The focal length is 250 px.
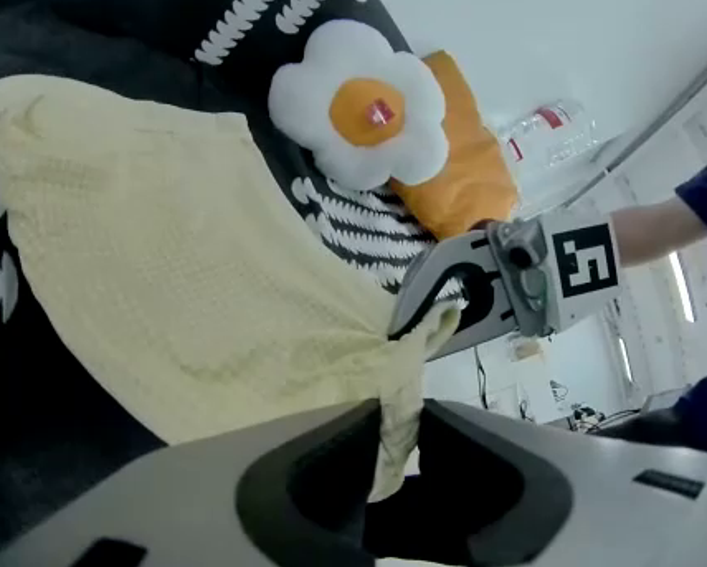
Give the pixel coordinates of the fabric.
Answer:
(395, 412)

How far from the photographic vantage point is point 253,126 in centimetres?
33.6

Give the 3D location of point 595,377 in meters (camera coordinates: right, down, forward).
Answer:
(3.531, 1.459, 2.533)

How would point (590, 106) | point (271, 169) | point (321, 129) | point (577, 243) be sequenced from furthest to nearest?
point (590, 106), point (321, 129), point (271, 169), point (577, 243)

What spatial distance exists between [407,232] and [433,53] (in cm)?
49.5

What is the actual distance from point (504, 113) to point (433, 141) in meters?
0.794

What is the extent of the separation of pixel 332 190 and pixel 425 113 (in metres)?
0.228

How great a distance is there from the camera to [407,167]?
0.430m

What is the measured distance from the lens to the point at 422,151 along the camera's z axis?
41.3 centimetres

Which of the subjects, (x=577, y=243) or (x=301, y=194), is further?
(x=301, y=194)

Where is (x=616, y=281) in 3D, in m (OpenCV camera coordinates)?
(0.208, -0.001, 0.133)

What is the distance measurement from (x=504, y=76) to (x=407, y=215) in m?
0.642

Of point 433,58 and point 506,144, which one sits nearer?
point 433,58

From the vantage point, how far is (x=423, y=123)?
1.311ft

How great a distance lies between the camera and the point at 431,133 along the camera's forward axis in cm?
40.5

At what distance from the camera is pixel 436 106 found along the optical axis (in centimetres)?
39.6

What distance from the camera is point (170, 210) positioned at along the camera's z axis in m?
0.184

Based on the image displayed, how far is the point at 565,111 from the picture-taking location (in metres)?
0.725
